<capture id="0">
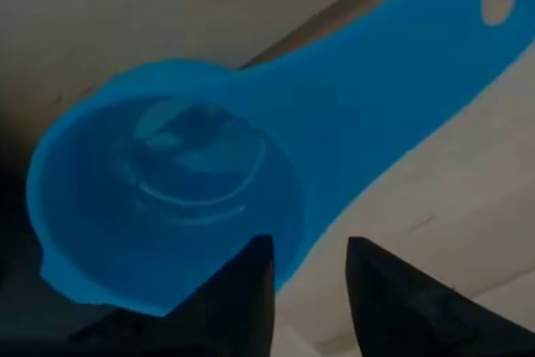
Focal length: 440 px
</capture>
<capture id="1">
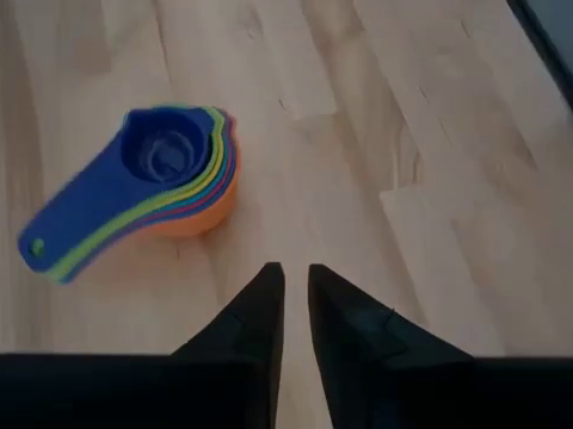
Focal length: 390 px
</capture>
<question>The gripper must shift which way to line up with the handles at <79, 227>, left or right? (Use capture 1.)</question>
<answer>Left</answer>
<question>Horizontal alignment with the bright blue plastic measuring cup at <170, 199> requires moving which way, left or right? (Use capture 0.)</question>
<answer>Left</answer>
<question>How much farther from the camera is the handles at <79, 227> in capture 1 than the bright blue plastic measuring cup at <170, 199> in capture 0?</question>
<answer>6.5 cm</answer>
